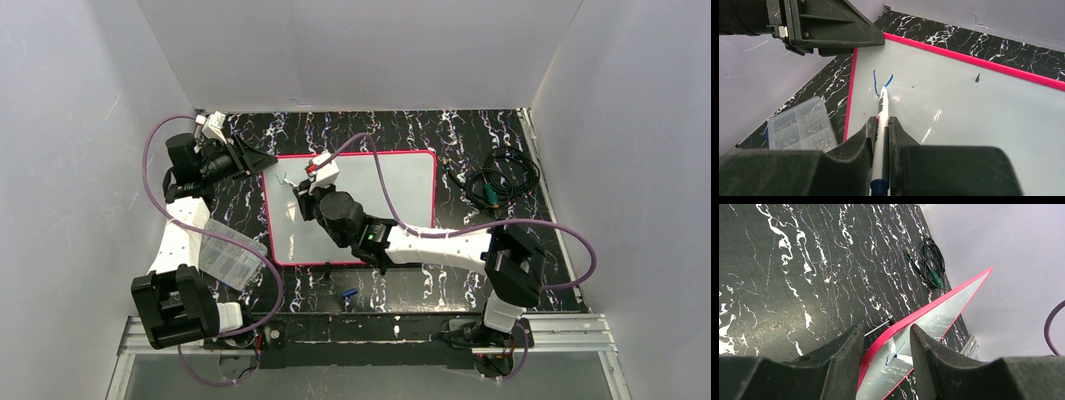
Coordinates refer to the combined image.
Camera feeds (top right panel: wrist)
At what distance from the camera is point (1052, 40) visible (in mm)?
462

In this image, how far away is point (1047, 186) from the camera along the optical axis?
0.139m

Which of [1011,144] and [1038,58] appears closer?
[1011,144]

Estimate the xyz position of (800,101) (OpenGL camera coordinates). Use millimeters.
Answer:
(-261, -3, -499)

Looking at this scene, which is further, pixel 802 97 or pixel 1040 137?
pixel 802 97

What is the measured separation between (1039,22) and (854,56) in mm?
511

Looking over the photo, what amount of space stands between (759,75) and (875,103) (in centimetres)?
41.7

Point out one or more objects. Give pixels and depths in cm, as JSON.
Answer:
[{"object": "marker", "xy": [883, 102], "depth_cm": 16.3}]

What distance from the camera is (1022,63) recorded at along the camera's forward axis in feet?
1.481

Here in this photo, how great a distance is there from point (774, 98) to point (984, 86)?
567 millimetres

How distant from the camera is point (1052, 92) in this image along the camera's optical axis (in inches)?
4.87

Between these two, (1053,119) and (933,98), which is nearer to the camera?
(1053,119)

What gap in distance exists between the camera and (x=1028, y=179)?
0.145 m

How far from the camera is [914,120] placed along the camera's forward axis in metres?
0.191

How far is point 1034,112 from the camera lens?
13.2 cm

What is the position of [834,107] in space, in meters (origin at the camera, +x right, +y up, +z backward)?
(-0.153, -0.021, -0.463)

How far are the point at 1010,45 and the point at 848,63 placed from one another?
47.4 cm

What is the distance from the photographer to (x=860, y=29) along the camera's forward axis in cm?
17.6
